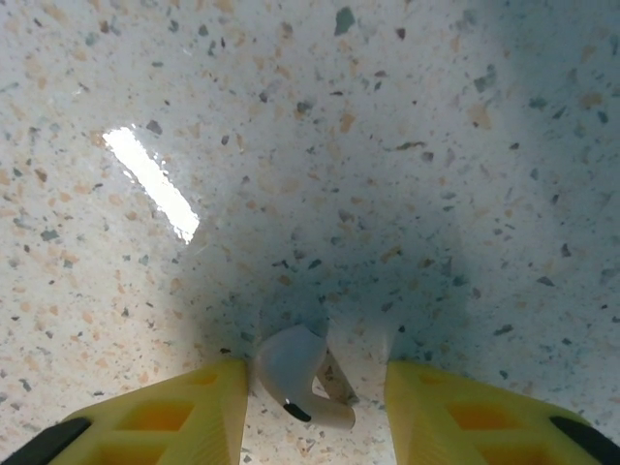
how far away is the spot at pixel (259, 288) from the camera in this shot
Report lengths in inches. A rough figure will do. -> 3 in
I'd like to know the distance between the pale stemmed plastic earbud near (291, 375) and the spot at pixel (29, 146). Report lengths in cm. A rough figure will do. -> 7 cm
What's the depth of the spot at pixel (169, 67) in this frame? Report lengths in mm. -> 68 mm
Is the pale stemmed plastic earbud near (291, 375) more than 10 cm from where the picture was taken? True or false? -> false
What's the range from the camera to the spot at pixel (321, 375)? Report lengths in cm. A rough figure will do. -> 9 cm
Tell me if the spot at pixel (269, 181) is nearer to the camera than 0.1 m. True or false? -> true
